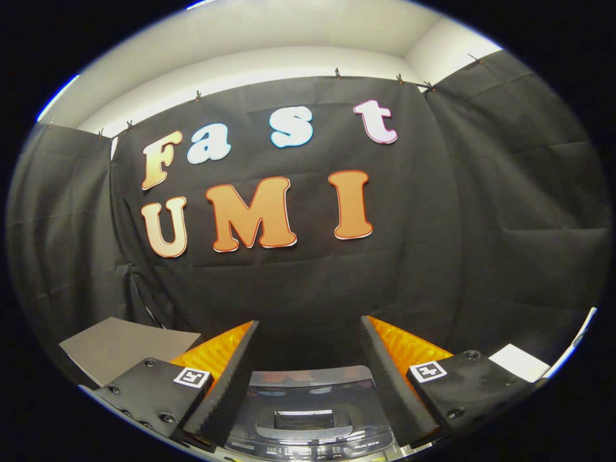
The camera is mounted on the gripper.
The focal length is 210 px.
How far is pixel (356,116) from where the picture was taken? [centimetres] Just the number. 78.7
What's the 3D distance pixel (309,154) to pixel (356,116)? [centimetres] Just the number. 32.3
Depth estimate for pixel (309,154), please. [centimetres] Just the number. 79.8
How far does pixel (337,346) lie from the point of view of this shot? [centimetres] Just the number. 84.9
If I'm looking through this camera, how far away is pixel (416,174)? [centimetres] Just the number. 79.2
